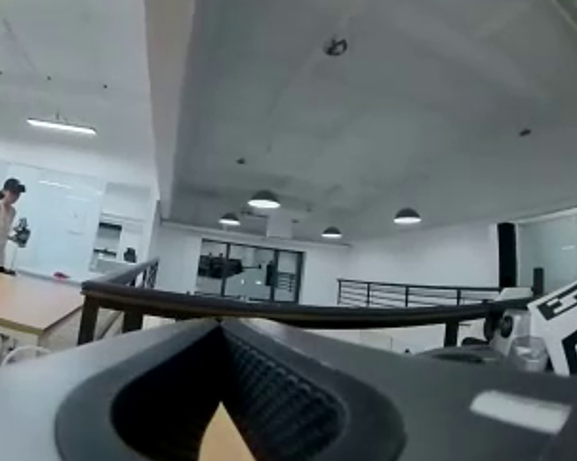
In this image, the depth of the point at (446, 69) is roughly ten feet.
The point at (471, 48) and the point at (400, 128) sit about five feet from each other.
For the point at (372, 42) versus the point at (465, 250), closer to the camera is the point at (372, 42).
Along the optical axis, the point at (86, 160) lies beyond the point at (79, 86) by three feet.
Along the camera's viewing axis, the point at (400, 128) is fourteen feet out.
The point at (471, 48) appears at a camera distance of eight feet.
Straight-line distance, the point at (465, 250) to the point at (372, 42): fifteen feet.
